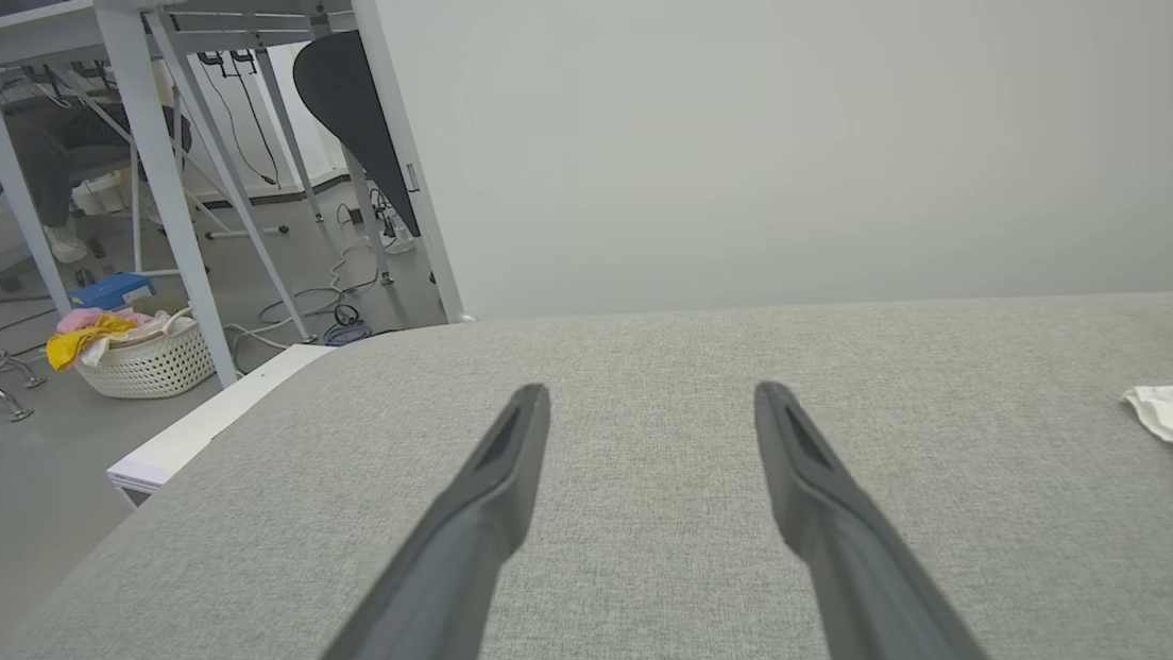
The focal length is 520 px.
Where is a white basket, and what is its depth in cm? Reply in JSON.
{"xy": [150, 368], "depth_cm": 108.2}
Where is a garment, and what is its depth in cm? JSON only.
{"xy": [335, 83], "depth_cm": 113.4}
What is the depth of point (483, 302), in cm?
74.7
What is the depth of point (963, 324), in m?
0.378
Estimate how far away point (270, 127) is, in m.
2.330
